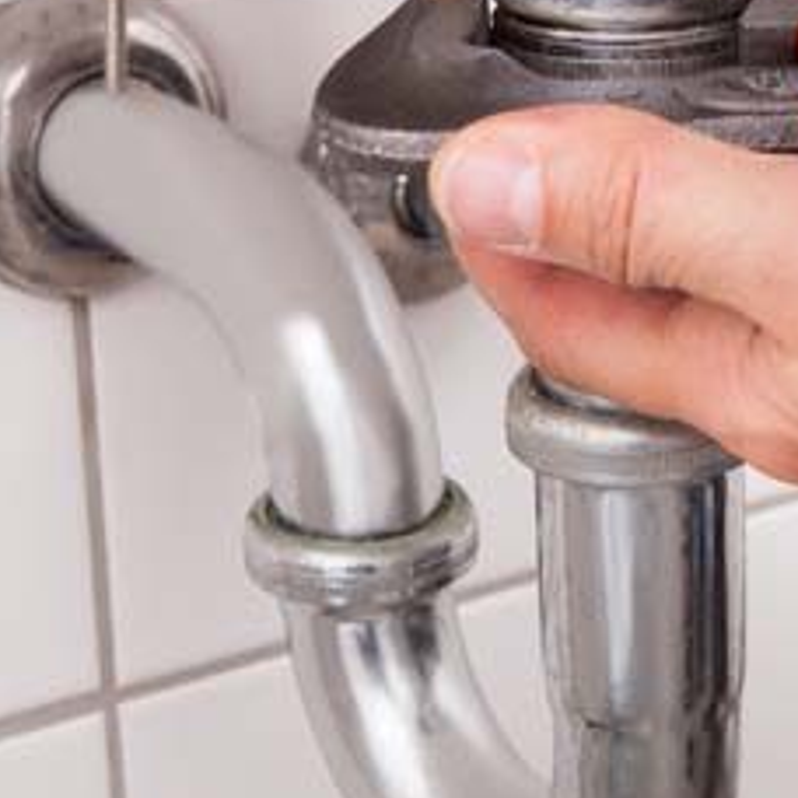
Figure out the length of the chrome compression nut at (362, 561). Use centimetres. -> approx. 4.0 cm
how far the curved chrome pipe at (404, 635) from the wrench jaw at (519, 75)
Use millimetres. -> approx. 130 mm
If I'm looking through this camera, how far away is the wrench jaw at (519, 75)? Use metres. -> approx. 0.795 m
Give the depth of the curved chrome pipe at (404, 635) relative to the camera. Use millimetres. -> approx. 877 mm
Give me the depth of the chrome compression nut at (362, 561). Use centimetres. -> approx. 86.5 cm
